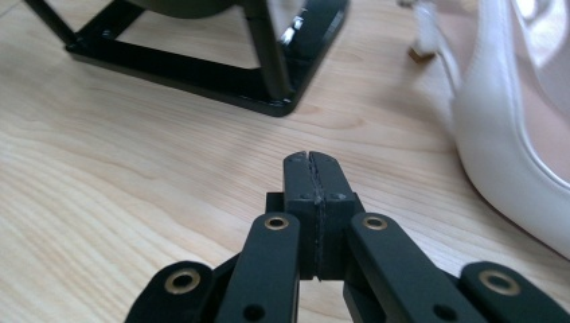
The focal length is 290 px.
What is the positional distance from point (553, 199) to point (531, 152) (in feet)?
0.070

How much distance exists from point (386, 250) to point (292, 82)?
0.172 metres

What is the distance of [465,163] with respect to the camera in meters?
0.158

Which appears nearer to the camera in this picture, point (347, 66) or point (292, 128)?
point (292, 128)

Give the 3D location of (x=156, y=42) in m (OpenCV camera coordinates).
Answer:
(-0.130, -0.121, 0.296)

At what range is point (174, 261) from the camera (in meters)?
0.175

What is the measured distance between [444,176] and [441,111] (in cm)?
5.0

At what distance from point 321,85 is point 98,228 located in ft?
0.618

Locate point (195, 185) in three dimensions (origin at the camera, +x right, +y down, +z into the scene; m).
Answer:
(-0.061, 0.016, 0.200)

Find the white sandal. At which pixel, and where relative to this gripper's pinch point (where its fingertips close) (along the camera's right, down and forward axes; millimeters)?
(516, 135), offset (97, -18, 19)

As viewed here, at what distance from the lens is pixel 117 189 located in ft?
0.692

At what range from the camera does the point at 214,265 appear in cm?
16.9

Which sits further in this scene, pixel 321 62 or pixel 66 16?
pixel 66 16

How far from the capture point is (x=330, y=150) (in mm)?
194

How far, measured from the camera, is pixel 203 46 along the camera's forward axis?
277 mm

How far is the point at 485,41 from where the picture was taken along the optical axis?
0.133 metres

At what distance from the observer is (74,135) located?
0.249 meters

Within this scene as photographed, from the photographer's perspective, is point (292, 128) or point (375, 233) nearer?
point (375, 233)
